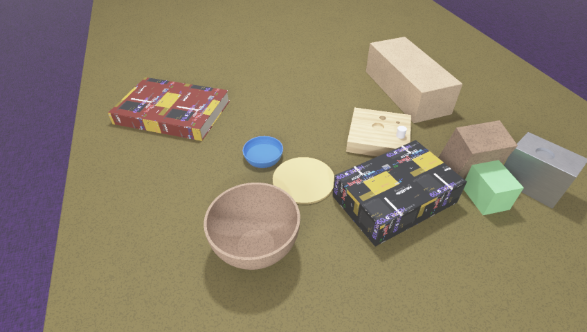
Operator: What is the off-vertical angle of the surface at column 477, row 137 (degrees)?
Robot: 79 degrees
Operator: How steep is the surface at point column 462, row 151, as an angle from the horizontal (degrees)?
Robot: 90 degrees
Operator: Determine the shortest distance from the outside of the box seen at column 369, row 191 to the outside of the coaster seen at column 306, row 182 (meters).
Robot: 0.005 m
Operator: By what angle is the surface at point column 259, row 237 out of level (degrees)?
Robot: 0 degrees
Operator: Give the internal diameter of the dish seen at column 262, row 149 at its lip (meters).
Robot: 0.061 m
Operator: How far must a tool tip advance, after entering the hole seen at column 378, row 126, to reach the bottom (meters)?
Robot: 0.005 m
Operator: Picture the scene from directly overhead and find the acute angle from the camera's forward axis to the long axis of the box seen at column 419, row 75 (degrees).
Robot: 19 degrees
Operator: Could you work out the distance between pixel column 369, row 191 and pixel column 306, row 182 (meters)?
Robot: 0.105 m
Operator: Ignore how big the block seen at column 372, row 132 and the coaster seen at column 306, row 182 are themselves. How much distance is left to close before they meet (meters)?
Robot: 0.048 m
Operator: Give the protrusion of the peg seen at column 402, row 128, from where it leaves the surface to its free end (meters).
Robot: 0.015 m
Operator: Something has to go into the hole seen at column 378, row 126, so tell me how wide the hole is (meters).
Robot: 0.020 m
